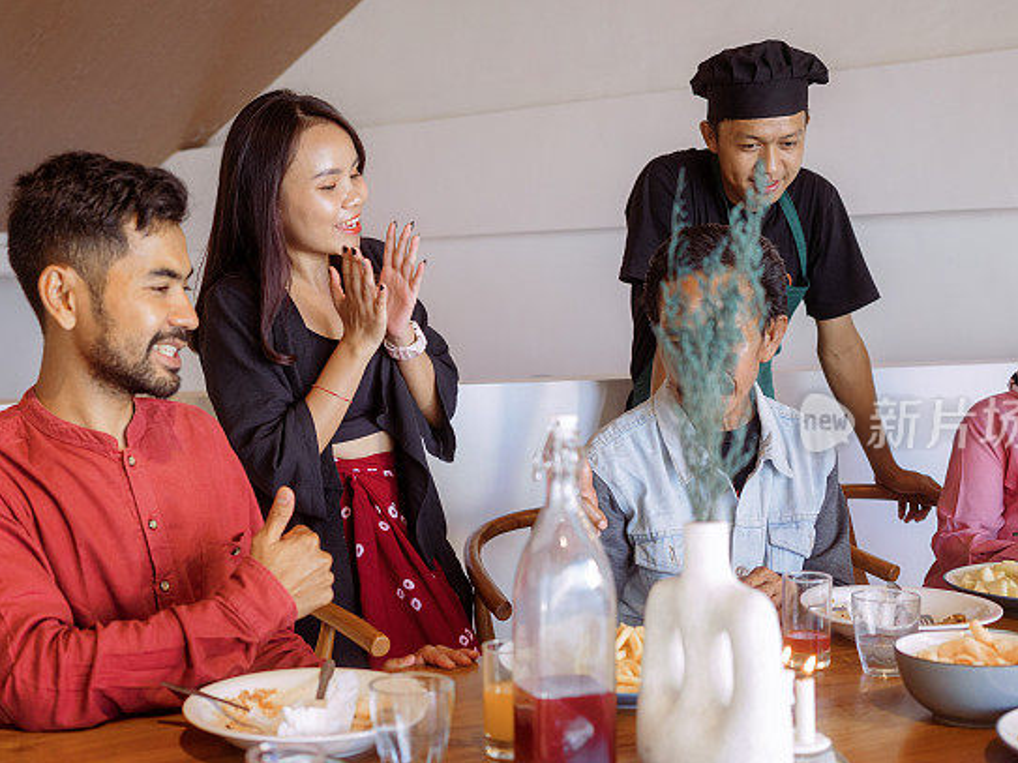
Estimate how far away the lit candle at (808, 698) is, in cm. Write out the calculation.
Endpoints: (806, 659), (813, 751)
Physical size ≈ 9.1 cm
Size in pixels = √((813 − 806)² + (751 − 659)²) = 92 px
Focal length ≈ 1350 px
Depth = focal length × physical size / size in pixels = 1350 × 9.1 / 92 = 133.5 cm
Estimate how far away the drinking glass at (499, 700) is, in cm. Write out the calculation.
Endpoints: (495, 639), (500, 761)
Physical size ≈ 12.7 cm
Size in pixels = √((500 − 495)² + (761 − 639)²) = 122 px
Depth = focal length × physical size / size in pixels = 1350 × 12.7 / 122 = 140.5 cm
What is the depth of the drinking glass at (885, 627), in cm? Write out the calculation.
Endpoints: (885, 586), (885, 679)
Physical size ≈ 11.5 cm
Size in pixels = 679 − 586 = 93 px
Depth = focal length × physical size / size in pixels = 1350 × 11.5 / 93 = 166.9 cm
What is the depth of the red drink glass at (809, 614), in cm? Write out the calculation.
Endpoints: (803, 571), (800, 667)
Physical size ≈ 11.5 cm
Size in pixels = √((803 − 800)² + (667 − 571)²) = 96 px
Depth = focal length × physical size / size in pixels = 1350 × 11.5 / 96 = 161.7 cm
